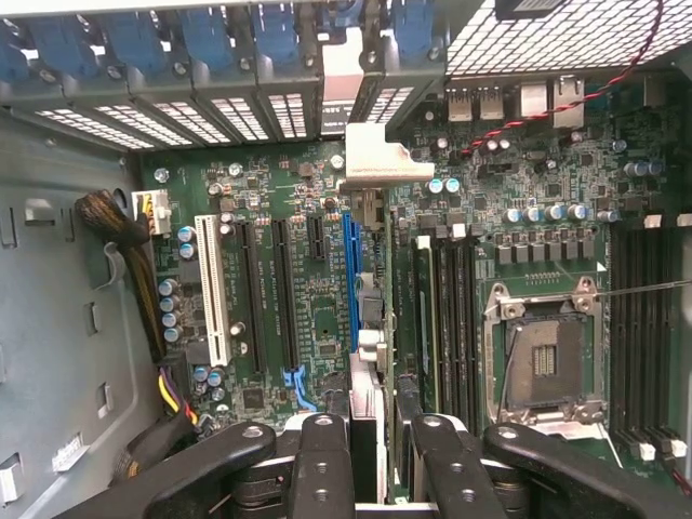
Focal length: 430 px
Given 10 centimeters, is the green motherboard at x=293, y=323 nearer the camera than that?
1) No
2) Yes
1) No
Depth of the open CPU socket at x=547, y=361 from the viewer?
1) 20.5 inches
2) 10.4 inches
2) 10.4 inches
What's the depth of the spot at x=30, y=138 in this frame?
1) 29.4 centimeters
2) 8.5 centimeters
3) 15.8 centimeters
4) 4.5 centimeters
3) 15.8 centimeters
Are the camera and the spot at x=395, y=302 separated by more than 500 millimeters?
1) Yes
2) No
2) No
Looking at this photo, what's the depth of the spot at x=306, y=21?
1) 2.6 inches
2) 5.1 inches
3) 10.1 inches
2) 5.1 inches
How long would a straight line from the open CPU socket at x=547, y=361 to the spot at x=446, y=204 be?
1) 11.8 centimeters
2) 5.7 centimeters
1) 11.8 centimeters
